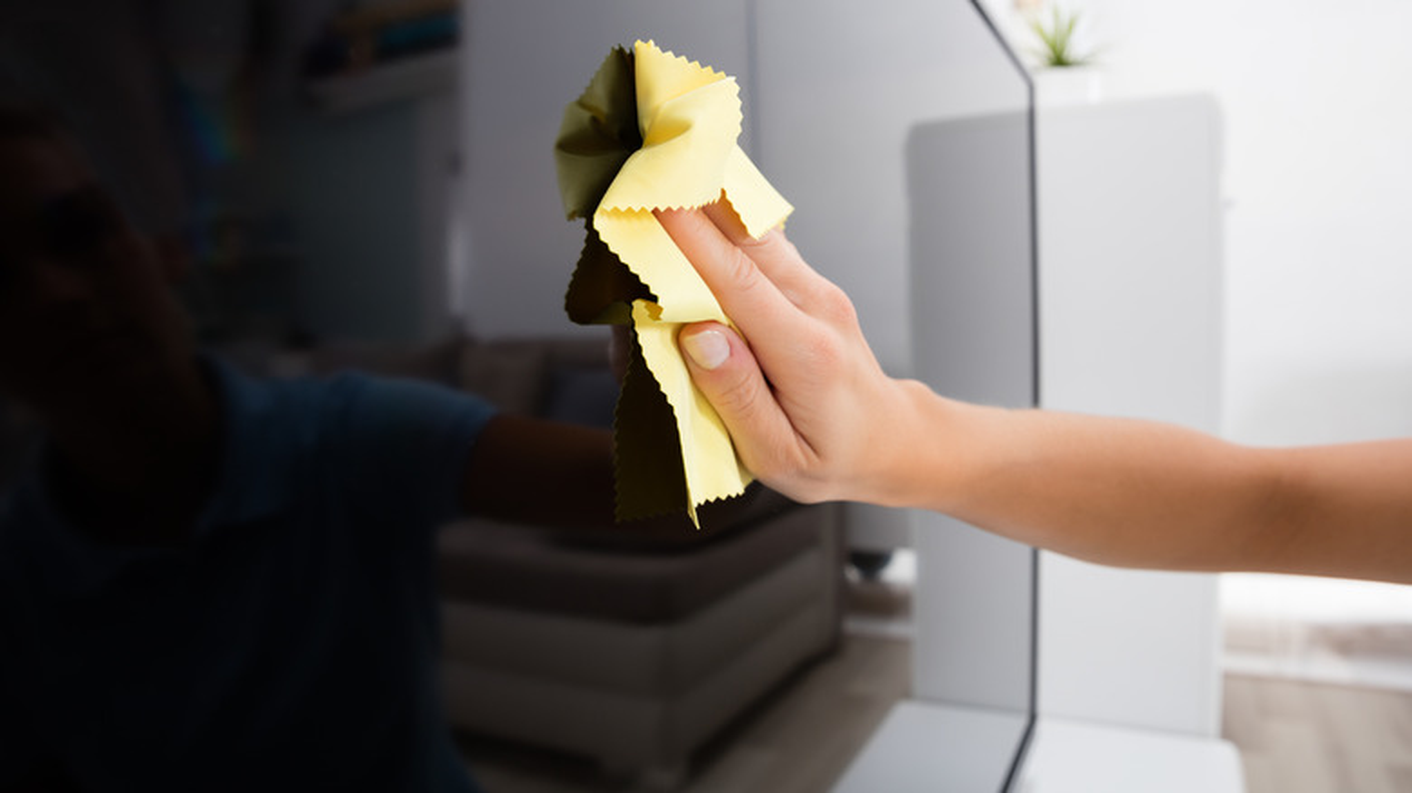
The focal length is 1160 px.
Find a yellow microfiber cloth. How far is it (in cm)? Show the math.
Position in the image: (641, 263)
Opposite edges: (648, 42), (670, 509)
Apparent size = √((670 - 648)² + (509 - 42)²) = 468 px
Physical size ≈ 23.0 cm
Depth = focal length × physical size / apparent size = 1160 × 23.0 / 468 = 57.0 cm
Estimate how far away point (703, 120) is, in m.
0.550
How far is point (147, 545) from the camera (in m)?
0.480
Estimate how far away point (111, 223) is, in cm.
43.4
